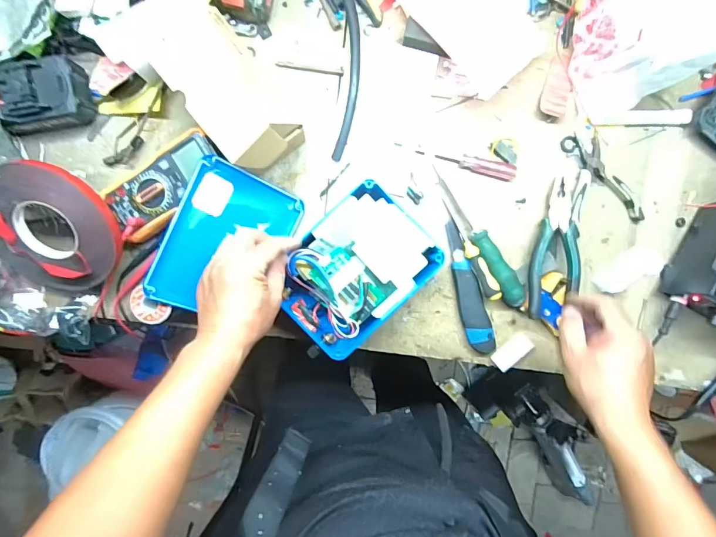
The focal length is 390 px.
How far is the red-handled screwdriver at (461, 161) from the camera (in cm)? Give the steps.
Edges: (394, 144), (516, 174)
Actual size across the line of sight ≈ 17.4 cm
Apparent size = sqrt((516 - 394)^2 + (174 - 144)^2) = 126 px
Depth = focal length * actual size / apparent size = 390 * 17.4 / 126 = 53.9 cm
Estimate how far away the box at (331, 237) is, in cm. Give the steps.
Edges: (297, 323), (410, 216)
Actual size across the line of sight ≈ 20.3 cm
Apparent size = sqrt((410 - 297)^2 + (323 - 216)^2) = 156 px
Depth = focal length * actual size / apparent size = 390 * 20.3 / 156 = 50.8 cm
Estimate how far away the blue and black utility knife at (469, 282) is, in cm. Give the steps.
Edges: (447, 222), (485, 354)
Actual size across the line of sight ≈ 19.8 cm
Apparent size = sqrt((485 - 447)^2 + (354 - 222)^2) = 137 px
Depth = focal length * actual size / apparent size = 390 * 19.8 / 137 = 56.4 cm
